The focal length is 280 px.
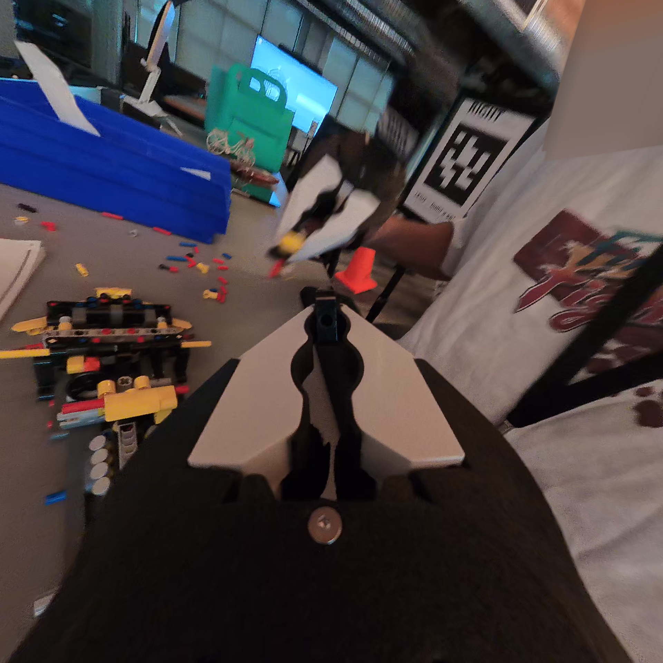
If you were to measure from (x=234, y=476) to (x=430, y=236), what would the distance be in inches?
18.05

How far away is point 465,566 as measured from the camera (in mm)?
45

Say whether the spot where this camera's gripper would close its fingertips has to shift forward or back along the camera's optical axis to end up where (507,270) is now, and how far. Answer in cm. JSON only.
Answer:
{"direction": "forward", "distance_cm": 10.9}

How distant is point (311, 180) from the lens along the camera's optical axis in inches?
9.46

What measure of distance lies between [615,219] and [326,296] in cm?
23.4

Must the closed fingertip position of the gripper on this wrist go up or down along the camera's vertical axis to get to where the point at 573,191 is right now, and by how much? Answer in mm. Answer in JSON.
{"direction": "up", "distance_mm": 102}

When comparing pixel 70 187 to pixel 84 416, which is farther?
pixel 70 187

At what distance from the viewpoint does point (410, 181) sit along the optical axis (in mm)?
797

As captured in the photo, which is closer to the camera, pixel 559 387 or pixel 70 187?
pixel 559 387

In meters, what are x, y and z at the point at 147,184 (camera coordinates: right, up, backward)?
(-0.257, 0.206, -0.388)

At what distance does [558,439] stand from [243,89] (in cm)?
139.4

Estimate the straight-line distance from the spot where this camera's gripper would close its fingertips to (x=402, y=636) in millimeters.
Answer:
128

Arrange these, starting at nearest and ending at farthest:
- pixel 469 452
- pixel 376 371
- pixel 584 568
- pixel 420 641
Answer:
1. pixel 420 641
2. pixel 469 452
3. pixel 376 371
4. pixel 584 568

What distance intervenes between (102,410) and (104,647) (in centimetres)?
15.3

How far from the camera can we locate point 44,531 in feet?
0.47

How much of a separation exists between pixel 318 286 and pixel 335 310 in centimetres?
42.2

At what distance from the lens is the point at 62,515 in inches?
5.93

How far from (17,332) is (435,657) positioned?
0.32 m

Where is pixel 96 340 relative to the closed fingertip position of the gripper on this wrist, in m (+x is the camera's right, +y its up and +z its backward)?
(-0.179, -0.021, -0.058)

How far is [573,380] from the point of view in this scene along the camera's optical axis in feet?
0.65

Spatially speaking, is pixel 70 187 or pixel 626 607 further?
pixel 70 187

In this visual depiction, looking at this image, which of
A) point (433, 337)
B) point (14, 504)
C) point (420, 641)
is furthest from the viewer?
point (433, 337)

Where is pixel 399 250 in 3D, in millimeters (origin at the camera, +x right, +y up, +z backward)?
(107, 128, -438)

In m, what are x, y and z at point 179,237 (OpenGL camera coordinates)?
(-0.245, 0.151, -0.447)

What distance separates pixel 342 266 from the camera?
2.90 meters

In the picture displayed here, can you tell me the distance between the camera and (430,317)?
12.94 inches

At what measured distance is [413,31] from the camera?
436.0cm
